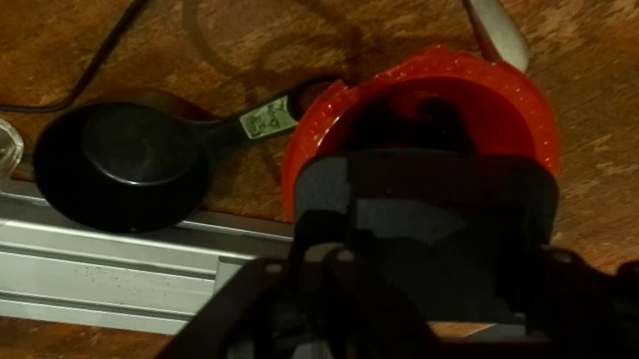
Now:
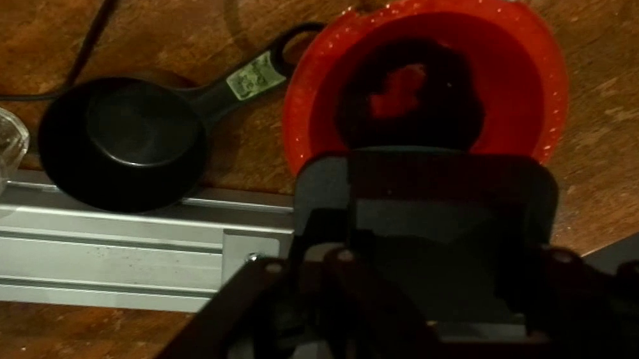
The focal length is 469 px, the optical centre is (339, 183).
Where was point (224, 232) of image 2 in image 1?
[219, 259]
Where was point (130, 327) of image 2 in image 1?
[107, 342]
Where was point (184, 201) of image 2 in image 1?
[179, 224]
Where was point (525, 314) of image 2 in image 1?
on the gripper
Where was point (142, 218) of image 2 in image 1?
[136, 240]
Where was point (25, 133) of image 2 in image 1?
[20, 144]
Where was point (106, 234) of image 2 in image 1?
[97, 253]
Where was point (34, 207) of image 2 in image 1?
[25, 222]
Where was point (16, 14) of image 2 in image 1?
[25, 25]
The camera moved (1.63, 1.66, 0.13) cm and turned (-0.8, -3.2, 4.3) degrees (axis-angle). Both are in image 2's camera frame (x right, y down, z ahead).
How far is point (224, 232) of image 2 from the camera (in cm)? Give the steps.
Same point in image 1: (219, 259)
Lens distortion: small
With the camera's turn undone = (219, 259) rotated by (0.8, 3.2, -4.3) degrees = (252, 259)
Shift in x = 252 - 224 = 28 px
Pixels from centre = 252 - 339 = -87 px
Depth = (focal length * move right - pixels from centre * move ahead) / shift = (469 * 1.63 - (-87) * 0.13) / 28 = (764.47 - (-11.31)) / 28 = 775.78 / 28 = 27.7 cm
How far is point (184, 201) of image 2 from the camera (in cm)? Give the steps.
Same point in image 1: (179, 224)
Lens distortion: small
With the camera's turn undone = (179, 224) rotated by (0.8, 3.2, -4.3) degrees = (211, 227)
Shift in x = 211 - 184 = 27 px
Pixels from centre = 211 - 339 = -128 px
Depth = (focal length * move right - pixels from centre * move ahead) / shift = (469 * 1.63 - (-128) * 0.13) / 27 = (764.47 - (-16.64)) / 27 = 781.11 / 27 = 28.9 cm
